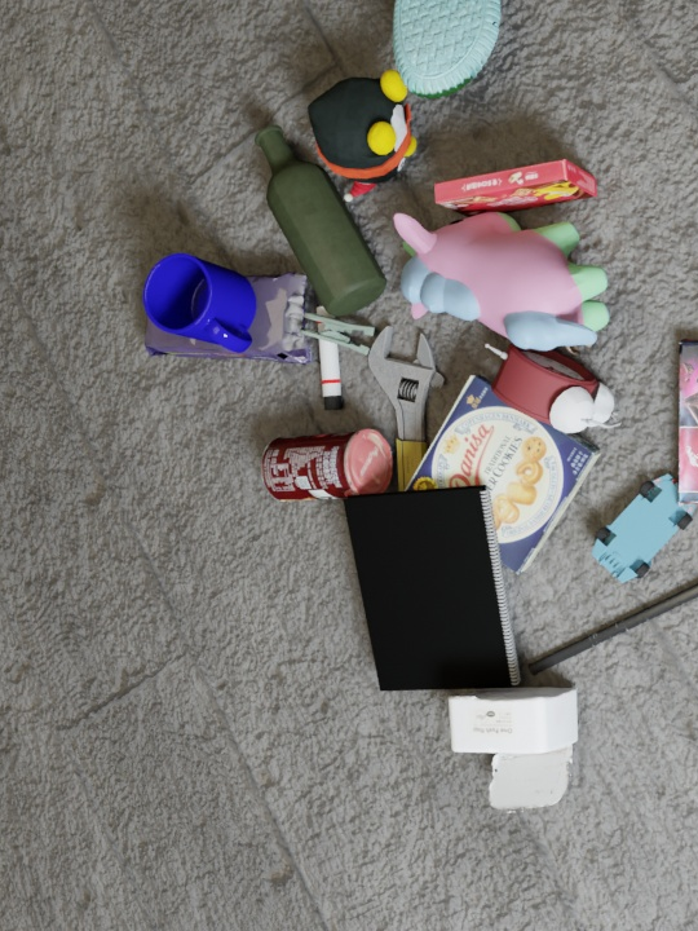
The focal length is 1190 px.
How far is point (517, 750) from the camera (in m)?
1.094
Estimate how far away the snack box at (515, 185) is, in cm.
112.6
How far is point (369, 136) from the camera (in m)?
1.133
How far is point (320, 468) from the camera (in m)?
1.185
